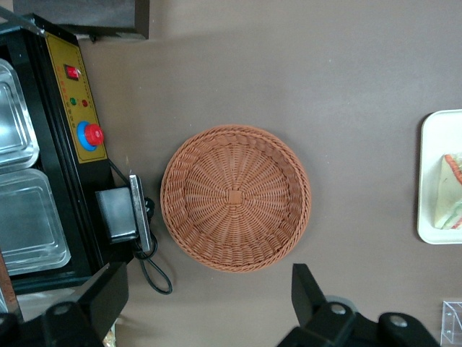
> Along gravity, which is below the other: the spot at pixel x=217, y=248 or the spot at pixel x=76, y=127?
The spot at pixel x=217, y=248 is lower.
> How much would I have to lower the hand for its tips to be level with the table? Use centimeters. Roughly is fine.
I'd estimate 43cm.
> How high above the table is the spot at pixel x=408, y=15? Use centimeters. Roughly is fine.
Its height is 0cm.
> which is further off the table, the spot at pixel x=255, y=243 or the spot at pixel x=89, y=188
It's the spot at pixel x=89, y=188.
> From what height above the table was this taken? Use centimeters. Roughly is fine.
The camera is at 58cm.
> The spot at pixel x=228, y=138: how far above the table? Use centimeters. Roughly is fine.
It's 4cm up.
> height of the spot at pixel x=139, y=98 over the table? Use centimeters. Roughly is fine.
It's 0cm up.
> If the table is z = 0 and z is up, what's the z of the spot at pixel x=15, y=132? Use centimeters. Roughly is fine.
It's 12cm up.
